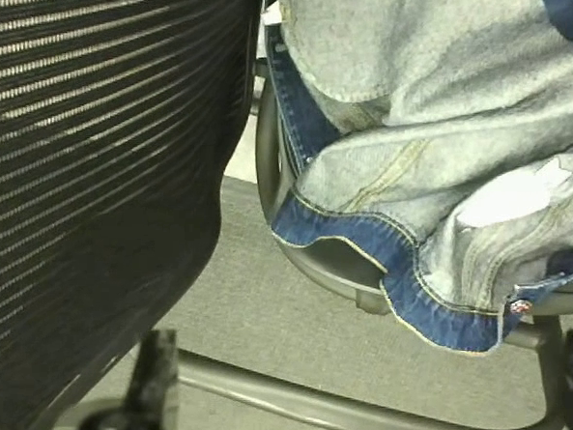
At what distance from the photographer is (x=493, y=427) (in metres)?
1.466

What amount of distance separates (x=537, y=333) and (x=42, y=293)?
1.802 ft

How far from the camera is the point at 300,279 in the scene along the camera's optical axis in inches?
53.43

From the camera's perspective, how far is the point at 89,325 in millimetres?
421

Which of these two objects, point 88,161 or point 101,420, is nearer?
point 101,420

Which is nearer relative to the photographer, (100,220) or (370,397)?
(100,220)

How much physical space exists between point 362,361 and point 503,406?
0.974ft

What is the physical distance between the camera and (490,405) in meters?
1.444

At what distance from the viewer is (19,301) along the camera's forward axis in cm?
35.5

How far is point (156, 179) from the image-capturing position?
0.453 m

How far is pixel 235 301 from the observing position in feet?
4.598

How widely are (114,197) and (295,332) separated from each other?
1.041 m

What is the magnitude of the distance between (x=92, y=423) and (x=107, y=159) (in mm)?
298

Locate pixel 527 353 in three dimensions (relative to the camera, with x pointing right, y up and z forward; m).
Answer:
(0.457, -0.266, 1.383)

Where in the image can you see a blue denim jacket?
(524, 107)

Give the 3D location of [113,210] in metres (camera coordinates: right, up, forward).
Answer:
(-0.102, 0.003, 0.413)

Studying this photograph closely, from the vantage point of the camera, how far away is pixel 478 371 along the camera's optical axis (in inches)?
55.59
